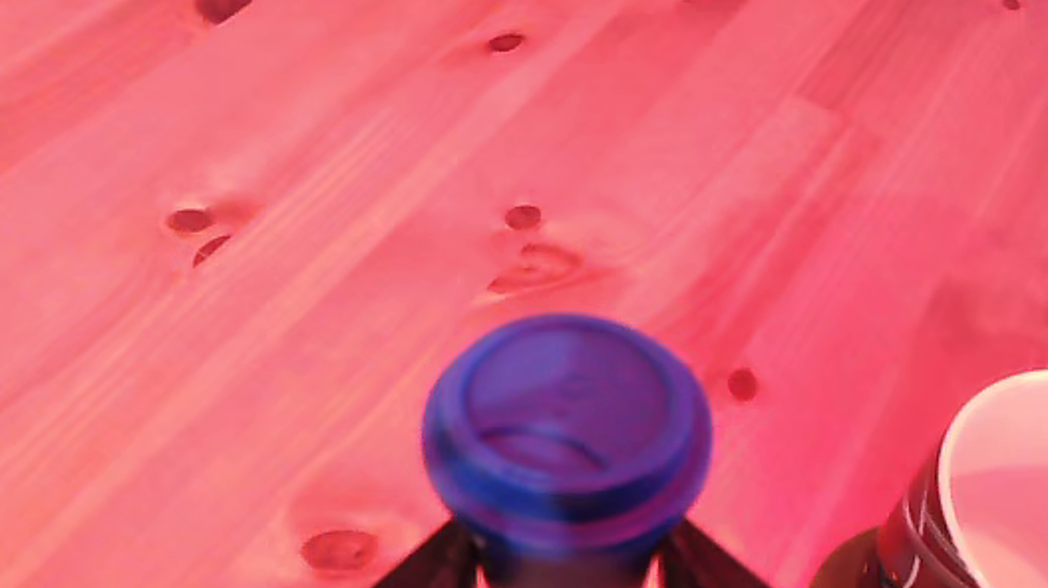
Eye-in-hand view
- Quick check: width of the cup @ 567,430?
A. 5 cm
B. 17 cm
C. 3 cm
D. 10 cm
- C.
